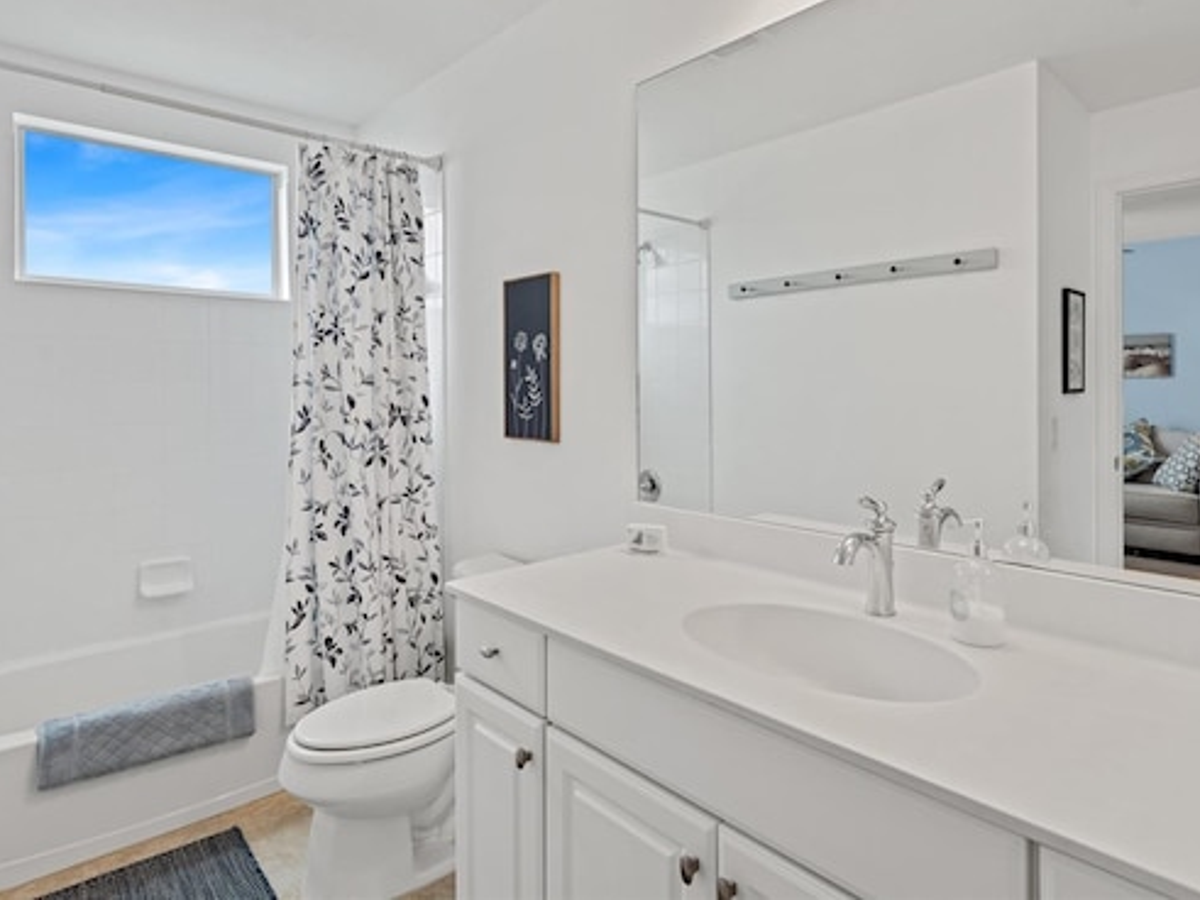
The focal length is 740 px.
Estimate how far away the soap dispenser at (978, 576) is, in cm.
117.7
